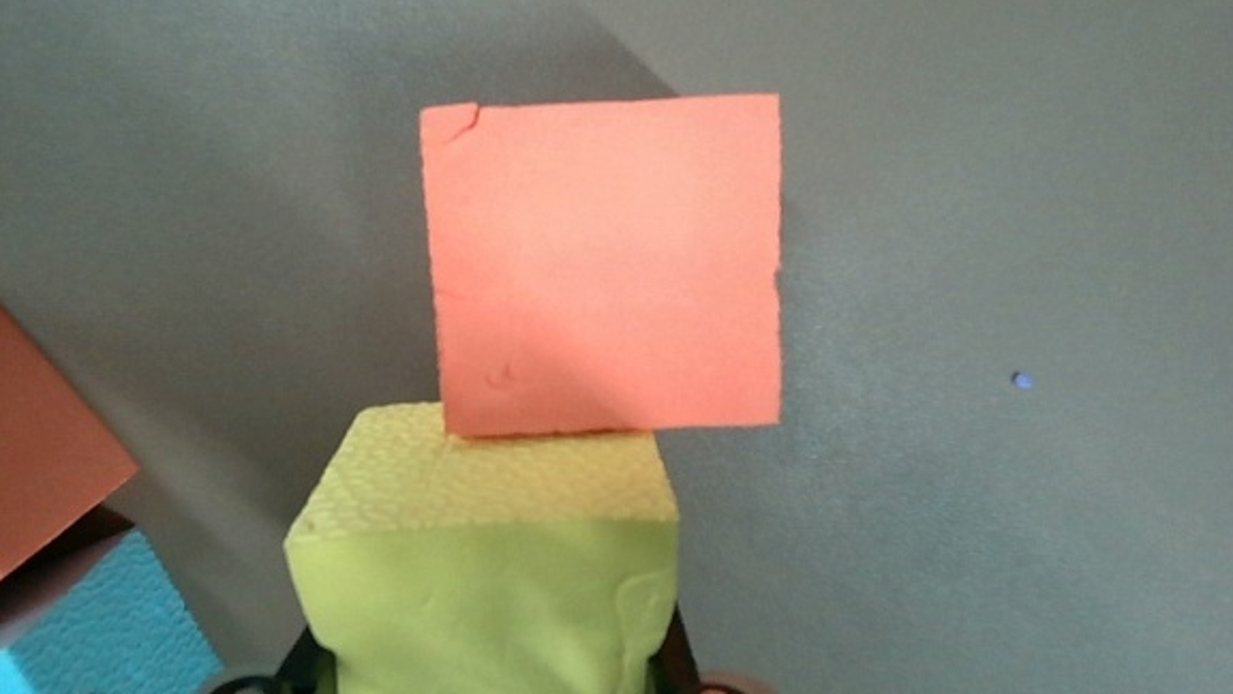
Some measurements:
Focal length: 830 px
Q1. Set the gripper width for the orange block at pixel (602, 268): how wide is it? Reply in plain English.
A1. The orange block at pixel (602, 268) is approximately 0.062m in width.

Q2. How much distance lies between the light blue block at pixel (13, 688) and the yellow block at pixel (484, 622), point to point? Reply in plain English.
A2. The segment joining the light blue block at pixel (13, 688) and the yellow block at pixel (484, 622) has a length of 0.104m.

